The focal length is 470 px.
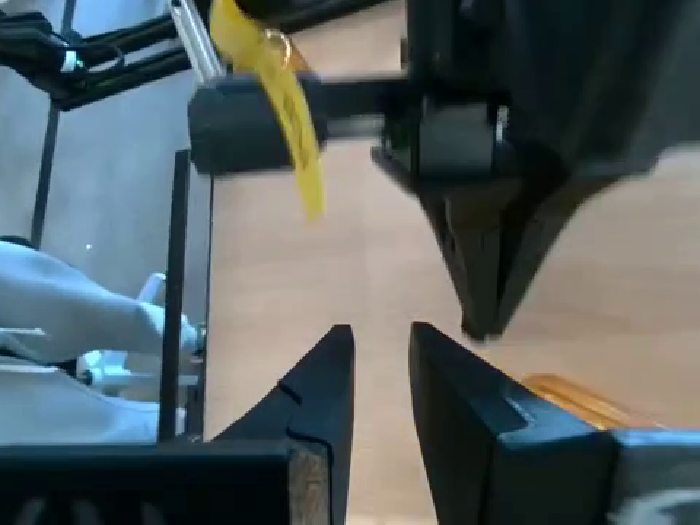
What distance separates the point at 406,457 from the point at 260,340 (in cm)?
10.0

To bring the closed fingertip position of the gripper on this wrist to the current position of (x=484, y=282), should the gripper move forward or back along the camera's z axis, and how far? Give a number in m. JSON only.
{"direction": "forward", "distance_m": 0.053}

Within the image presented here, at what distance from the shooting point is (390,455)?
227mm

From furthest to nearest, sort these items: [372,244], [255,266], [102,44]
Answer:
[102,44]
[255,266]
[372,244]

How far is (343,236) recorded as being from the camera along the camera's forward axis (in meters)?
0.263

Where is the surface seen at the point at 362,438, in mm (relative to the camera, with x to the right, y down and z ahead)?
(6, 86, 233)

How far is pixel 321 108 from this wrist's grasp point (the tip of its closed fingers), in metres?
0.058

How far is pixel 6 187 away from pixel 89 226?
2.020 feet

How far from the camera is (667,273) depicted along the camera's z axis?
0.204 meters

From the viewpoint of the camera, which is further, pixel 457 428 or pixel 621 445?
pixel 457 428

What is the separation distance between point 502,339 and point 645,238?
0.247ft

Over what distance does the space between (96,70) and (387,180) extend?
514mm

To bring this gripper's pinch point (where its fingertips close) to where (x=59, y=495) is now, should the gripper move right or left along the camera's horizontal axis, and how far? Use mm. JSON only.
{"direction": "left", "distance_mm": 30}

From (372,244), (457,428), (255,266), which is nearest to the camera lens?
(457,428)

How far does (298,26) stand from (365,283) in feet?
1.199

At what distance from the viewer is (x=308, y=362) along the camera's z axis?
0.083 m

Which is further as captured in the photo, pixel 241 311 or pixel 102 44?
pixel 102 44

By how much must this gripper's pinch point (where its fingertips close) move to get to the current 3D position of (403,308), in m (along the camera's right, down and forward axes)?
(0.020, 0.005, 0.132)

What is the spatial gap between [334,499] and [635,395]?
17.8 centimetres

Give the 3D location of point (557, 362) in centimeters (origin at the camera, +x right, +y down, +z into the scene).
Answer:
(9.1, 4.4, 21.1)

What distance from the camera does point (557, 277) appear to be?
219 millimetres

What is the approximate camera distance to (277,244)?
0.908 ft

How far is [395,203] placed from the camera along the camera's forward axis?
0.839 feet

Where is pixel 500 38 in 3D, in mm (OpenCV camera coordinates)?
(36, -54, 115)

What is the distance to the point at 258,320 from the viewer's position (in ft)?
0.885

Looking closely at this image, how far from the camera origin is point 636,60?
77mm

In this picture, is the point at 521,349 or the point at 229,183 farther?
the point at 229,183
